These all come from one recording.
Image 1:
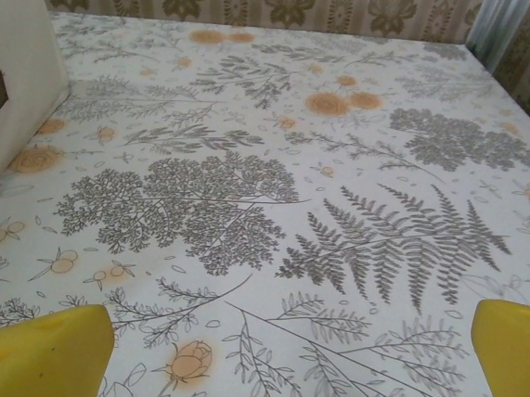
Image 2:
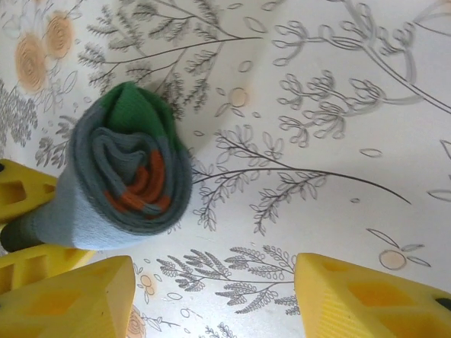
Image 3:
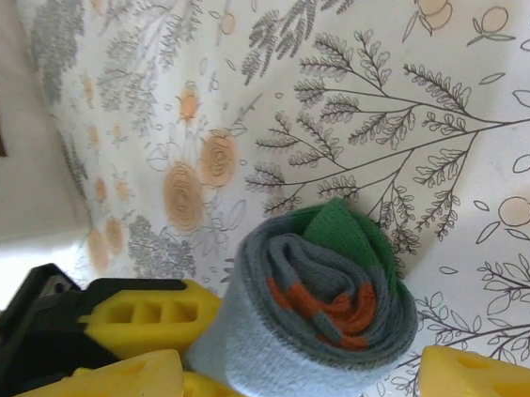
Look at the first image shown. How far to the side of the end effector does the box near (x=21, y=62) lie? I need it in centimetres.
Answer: That's 17.8 cm to the left.
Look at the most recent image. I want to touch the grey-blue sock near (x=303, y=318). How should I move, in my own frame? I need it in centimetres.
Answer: Approximately 0.1 cm to the right, 0.3 cm up and 1.5 cm forward.
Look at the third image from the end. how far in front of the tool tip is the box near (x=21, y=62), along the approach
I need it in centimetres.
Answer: About 18.3 cm along the axis.
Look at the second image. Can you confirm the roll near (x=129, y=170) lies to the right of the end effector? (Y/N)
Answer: N
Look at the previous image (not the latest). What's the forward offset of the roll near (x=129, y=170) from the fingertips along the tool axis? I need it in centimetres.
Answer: 4.4 cm.
